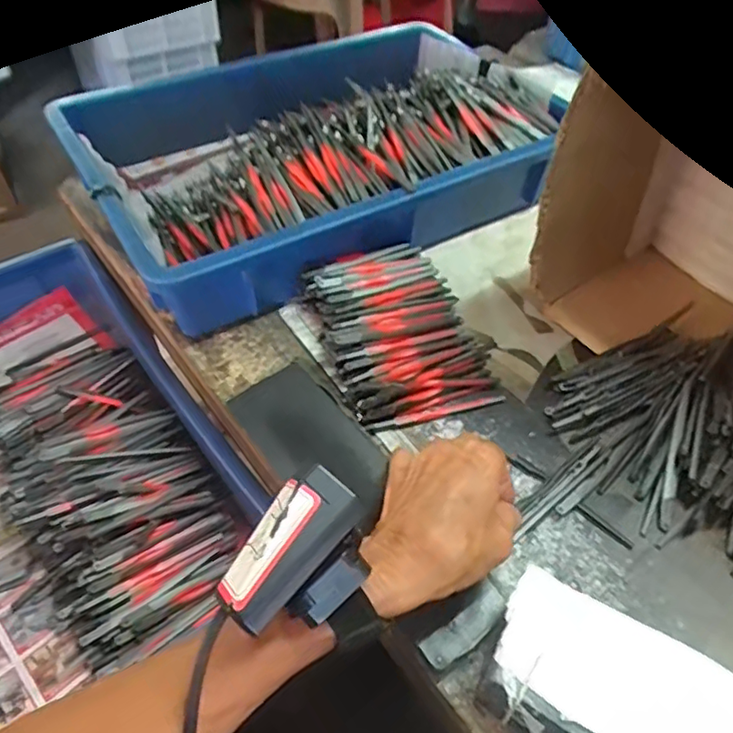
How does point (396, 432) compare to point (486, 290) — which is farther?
point (486, 290)

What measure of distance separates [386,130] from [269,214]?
5.00 inches

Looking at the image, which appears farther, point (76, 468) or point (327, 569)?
point (76, 468)

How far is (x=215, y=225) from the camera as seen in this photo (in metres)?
0.45

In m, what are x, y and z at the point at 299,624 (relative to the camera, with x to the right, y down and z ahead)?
(-0.029, 0.112, 0.253)

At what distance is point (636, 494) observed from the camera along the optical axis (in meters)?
0.37

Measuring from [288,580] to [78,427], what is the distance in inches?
12.05

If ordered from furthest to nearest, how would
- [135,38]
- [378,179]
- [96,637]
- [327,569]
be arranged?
[135,38] > [378,179] > [96,637] > [327,569]

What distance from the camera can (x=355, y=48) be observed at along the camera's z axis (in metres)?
0.62

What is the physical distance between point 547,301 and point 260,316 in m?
0.23

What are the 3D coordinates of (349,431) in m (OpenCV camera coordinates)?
(-0.011, 0.043, 0.388)

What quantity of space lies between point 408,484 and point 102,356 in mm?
360

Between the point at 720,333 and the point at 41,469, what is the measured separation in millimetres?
511

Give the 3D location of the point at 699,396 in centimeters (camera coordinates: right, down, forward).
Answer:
(22.1, 2.0, 38.7)

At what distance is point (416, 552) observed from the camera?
26.9 centimetres

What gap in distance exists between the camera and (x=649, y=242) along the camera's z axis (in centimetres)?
49.9

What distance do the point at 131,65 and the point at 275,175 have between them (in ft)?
4.34

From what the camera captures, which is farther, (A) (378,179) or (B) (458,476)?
(A) (378,179)

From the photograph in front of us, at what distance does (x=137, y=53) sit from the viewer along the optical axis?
147.6cm

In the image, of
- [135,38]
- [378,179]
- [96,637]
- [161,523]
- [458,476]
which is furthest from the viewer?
[135,38]

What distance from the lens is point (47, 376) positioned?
1.702 feet

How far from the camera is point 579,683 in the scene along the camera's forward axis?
262 mm

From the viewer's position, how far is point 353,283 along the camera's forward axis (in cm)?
44.3
